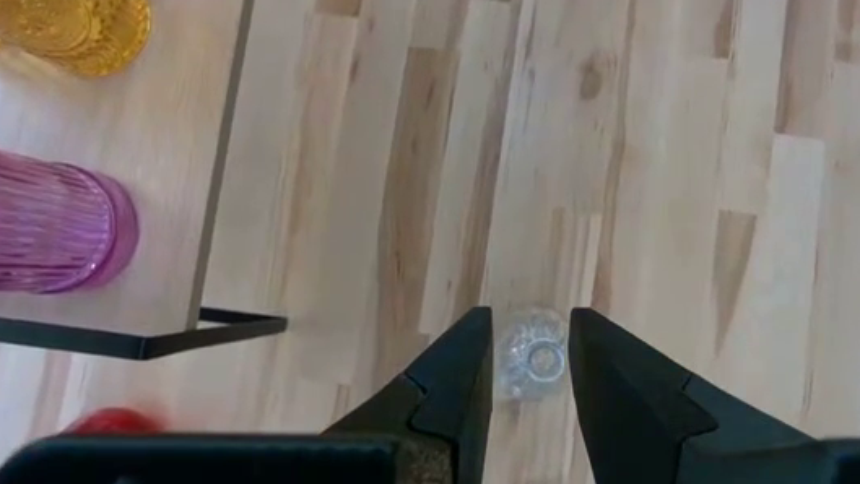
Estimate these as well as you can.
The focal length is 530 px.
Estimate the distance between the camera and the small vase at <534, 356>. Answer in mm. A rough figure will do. Approx. 354 mm
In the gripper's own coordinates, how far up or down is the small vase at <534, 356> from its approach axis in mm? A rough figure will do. 139 mm down
